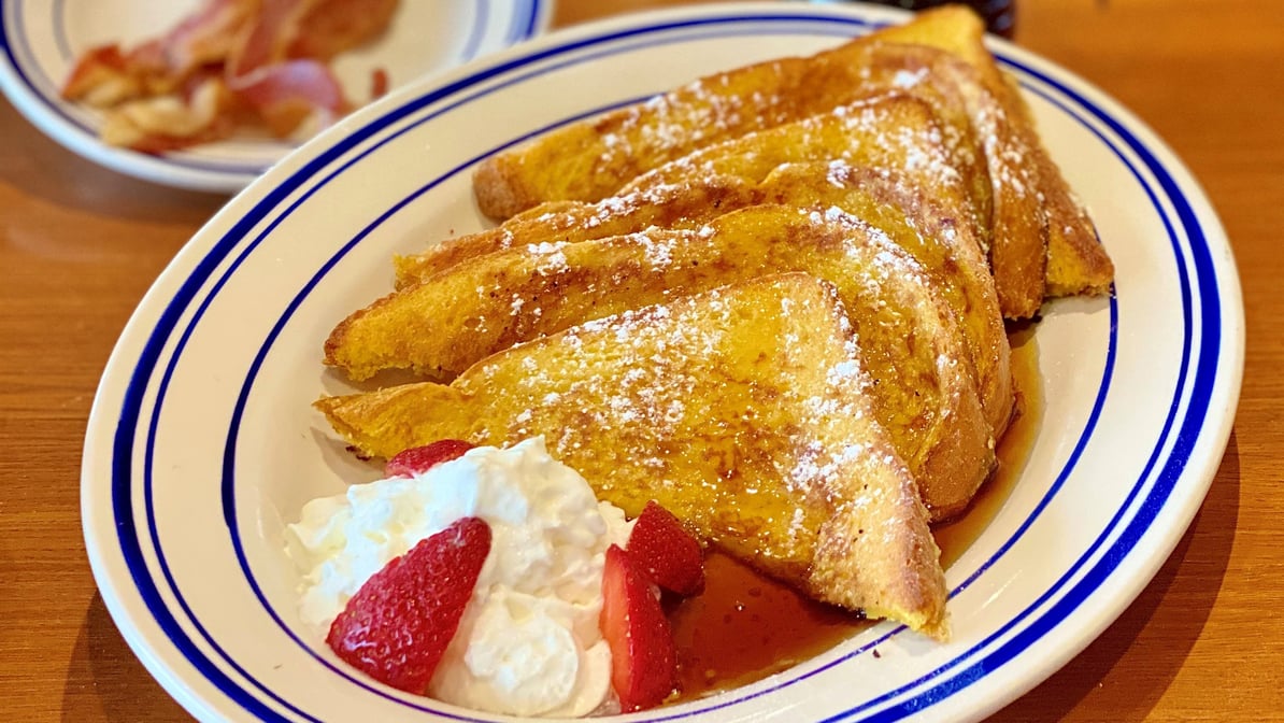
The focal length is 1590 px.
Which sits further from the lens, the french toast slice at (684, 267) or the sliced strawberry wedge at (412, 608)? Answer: The french toast slice is further.
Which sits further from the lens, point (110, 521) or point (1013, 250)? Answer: Point (1013, 250) is further.
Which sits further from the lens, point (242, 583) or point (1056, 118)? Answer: Point (1056, 118) is further.
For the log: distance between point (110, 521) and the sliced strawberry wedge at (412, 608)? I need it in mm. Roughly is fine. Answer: approx 63 millimetres
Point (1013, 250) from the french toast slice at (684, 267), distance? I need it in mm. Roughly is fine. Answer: That's roughly 79 millimetres.
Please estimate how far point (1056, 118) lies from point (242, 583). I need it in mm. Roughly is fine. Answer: It comes to 248 millimetres.
